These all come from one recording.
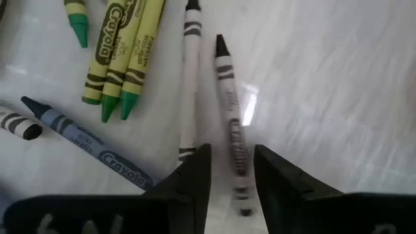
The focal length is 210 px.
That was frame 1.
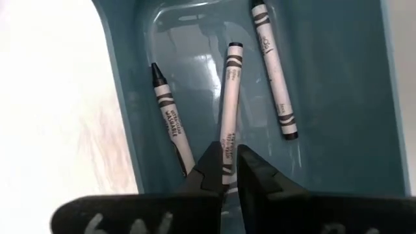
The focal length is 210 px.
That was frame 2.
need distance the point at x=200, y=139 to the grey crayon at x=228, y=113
roughly 23 mm
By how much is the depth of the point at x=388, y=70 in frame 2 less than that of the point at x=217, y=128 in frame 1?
36 mm
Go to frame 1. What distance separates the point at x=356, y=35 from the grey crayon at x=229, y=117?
roughly 84 mm
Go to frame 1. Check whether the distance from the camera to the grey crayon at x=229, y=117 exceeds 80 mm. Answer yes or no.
yes
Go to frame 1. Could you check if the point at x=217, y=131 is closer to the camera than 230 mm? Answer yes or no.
yes
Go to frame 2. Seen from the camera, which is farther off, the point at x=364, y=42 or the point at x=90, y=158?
the point at x=90, y=158
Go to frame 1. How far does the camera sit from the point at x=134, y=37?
roughly 98 mm
